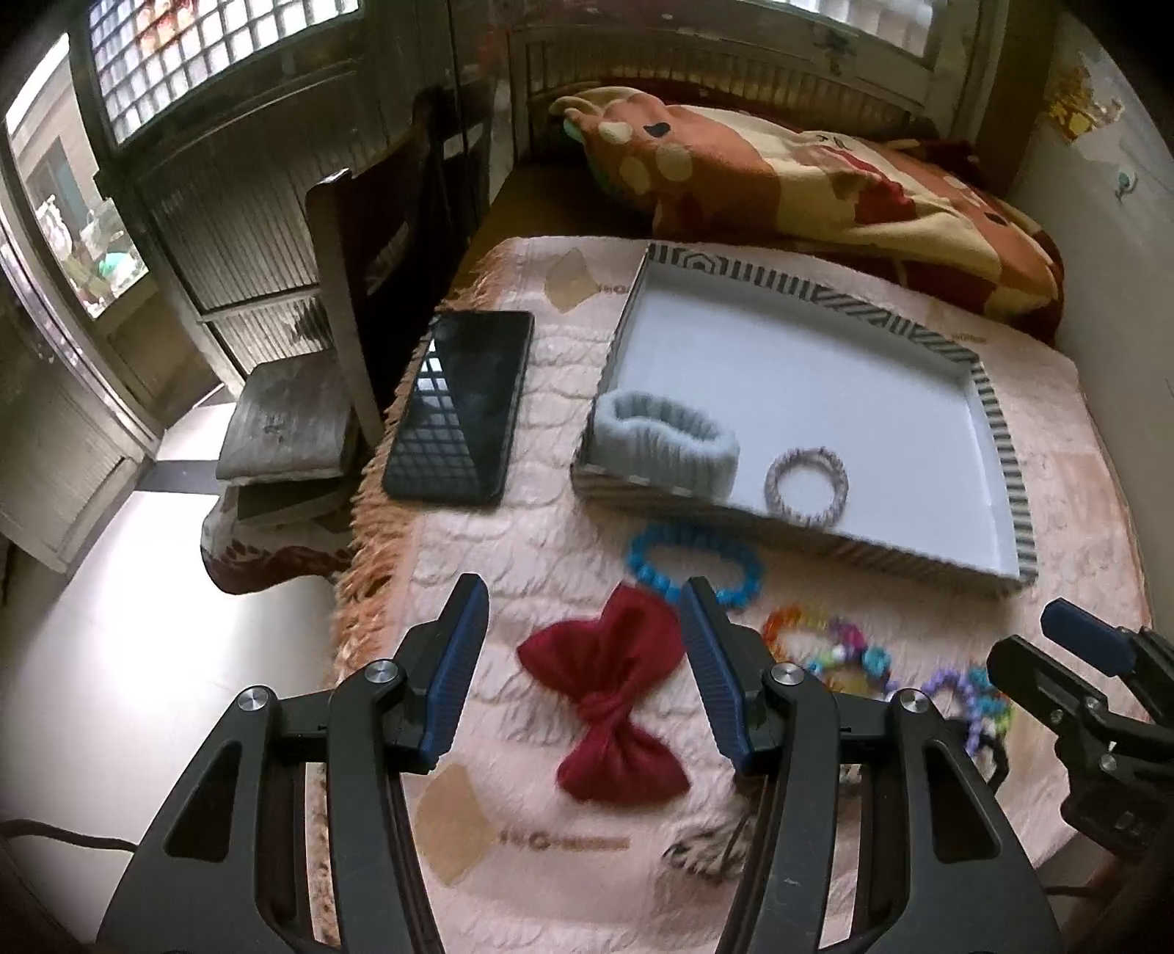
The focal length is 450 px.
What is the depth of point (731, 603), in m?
0.218
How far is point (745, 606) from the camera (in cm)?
22.1
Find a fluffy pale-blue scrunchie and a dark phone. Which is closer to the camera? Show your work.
Fluffy pale-blue scrunchie: pixel (654, 439), depth ≈ 22.1 cm
Dark phone: pixel (450, 452), depth ≈ 25.9 cm
Comparison: 22.1 < 25.9
Closer: fluffy pale-blue scrunchie
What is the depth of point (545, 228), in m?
0.416
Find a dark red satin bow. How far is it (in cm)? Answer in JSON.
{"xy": [609, 660], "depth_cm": 19.4}
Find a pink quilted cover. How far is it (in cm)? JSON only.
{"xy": [523, 866], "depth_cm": 15.4}
